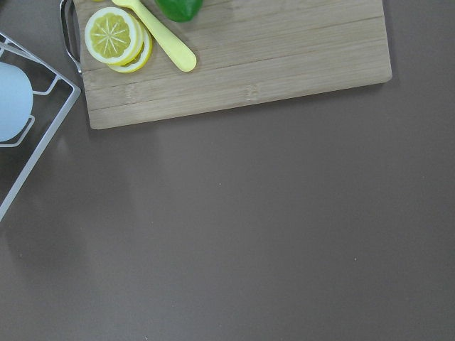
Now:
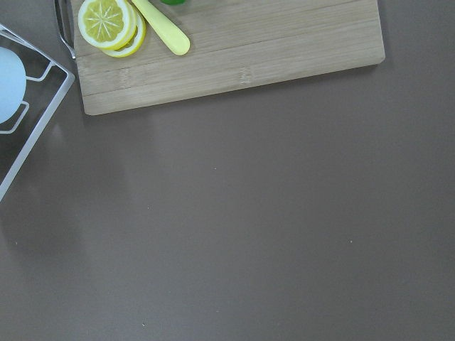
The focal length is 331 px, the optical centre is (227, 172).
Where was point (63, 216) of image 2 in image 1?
[68, 228]
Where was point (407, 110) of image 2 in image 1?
[413, 129]
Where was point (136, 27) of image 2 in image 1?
[142, 43]
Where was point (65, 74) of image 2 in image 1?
[71, 88]
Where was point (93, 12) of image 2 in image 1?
[100, 28]
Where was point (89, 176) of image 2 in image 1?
[94, 189]
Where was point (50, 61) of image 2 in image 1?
[56, 75]
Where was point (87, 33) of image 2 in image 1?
[93, 48]
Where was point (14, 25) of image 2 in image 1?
[20, 37]
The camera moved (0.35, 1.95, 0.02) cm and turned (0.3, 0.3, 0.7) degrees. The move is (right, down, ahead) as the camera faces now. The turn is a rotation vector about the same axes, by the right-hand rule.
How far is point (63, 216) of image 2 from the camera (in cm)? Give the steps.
In image 1: (68, 228)
Lens distortion: small
Corrected for the turn = (68, 228) rotated by (-0.3, -0.3, -0.7) degrees = (66, 232)
Disparity in y = 232 - 216 = 16 px
Pixels from centre = 232 - 172 = 60 px
Depth = (focal length * move down - pixels from centre * move ahead) / disparity = (331 * 1.95 - 60 * 0.02) / 16 = (645.45 - 1.2) / 16 = 644.25 / 16 = 40.3 cm
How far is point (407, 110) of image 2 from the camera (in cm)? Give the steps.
In image 1: (413, 129)
Lens distortion: small
Corrected for the turn = (413, 129) rotated by (-0.3, -0.3, -0.7) degrees = (410, 129)
Disparity in y = 129 - 110 = 19 px
Pixels from centre = 129 - 172 = -43 px
Depth = (focal length * move down - pixels from centre * move ahead) / disparity = (331 * 1.95 - (-43) * 0.02) / 19 = (645.45 - (-0.86)) / 19 = 646.31 / 19 = 34.0 cm
